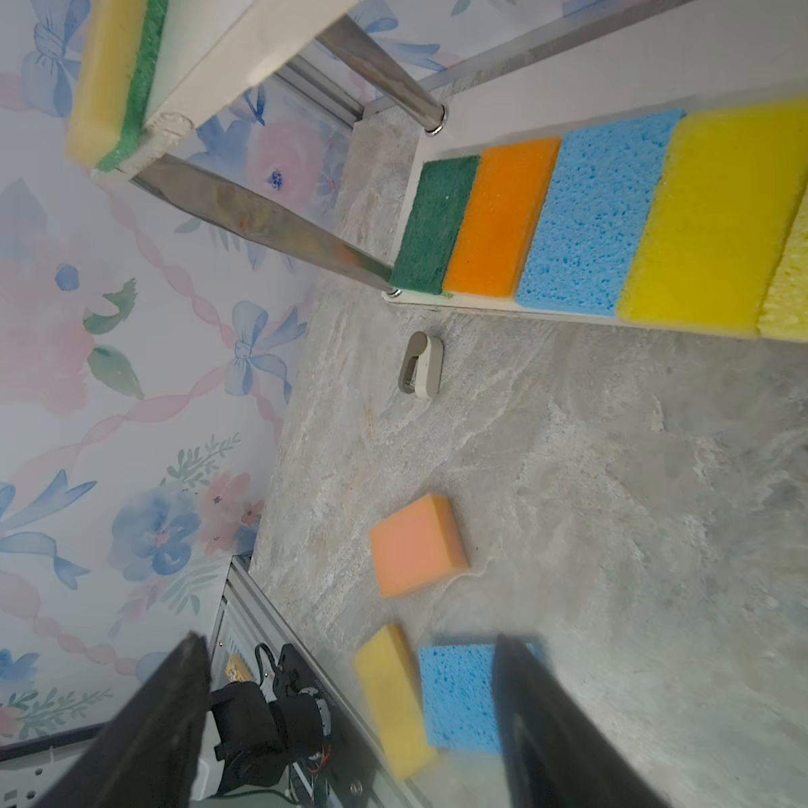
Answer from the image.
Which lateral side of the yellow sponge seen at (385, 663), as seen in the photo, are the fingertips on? left
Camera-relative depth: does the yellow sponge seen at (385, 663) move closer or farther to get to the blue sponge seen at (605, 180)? closer
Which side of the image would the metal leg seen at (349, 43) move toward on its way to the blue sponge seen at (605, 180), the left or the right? right
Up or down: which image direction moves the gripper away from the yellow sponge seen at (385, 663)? up
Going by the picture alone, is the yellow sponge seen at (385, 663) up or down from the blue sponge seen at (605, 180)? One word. down
